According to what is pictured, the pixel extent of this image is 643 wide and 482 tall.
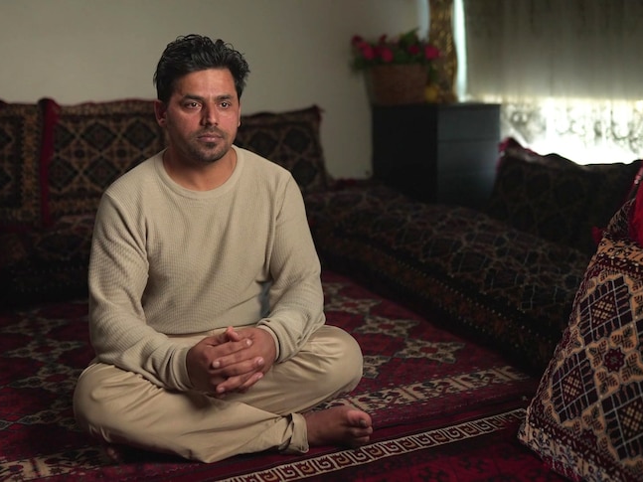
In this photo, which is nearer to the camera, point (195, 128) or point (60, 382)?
point (195, 128)

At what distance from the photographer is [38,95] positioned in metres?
4.10

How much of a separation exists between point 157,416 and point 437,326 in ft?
4.68

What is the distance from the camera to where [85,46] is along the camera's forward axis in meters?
4.15

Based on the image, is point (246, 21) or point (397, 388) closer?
point (397, 388)

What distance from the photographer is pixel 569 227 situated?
3434 mm

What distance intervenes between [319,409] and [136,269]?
0.63 metres

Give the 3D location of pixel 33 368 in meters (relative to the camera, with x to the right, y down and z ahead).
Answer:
(-0.94, 0.42, 2.65)

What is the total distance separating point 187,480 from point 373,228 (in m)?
1.97

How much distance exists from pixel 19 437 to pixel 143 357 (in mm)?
493

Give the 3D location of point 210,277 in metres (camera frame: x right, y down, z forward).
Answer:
(-0.28, 0.09, 2.07)

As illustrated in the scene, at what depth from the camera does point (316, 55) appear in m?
4.66

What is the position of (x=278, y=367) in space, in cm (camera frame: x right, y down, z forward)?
(-11, 31, 202)

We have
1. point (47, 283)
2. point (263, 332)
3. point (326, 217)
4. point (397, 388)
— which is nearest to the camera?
point (263, 332)

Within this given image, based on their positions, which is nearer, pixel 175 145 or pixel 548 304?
pixel 175 145

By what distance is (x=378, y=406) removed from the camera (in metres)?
2.28

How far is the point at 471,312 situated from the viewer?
288cm

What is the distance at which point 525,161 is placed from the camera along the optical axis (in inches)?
150

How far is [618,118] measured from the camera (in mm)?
3709

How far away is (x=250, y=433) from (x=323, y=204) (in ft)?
7.27

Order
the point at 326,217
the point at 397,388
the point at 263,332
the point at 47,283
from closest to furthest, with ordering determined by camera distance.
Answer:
the point at 263,332 → the point at 397,388 → the point at 47,283 → the point at 326,217

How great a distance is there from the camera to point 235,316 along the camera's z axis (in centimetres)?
212

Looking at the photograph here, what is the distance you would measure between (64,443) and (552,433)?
121 centimetres
